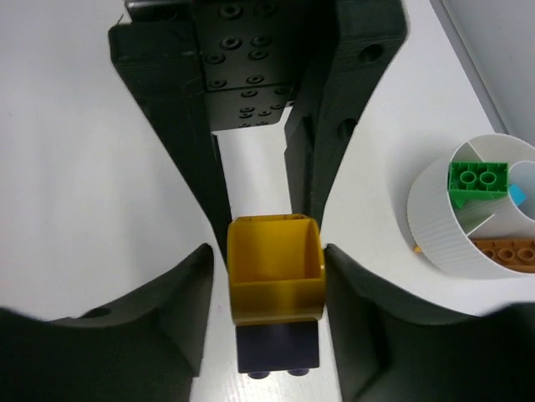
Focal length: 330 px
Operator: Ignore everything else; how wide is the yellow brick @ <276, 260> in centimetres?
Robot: 3.3
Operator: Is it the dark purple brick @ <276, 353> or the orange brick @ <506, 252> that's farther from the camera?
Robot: orange brick
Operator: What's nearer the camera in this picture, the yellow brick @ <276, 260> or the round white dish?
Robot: yellow brick
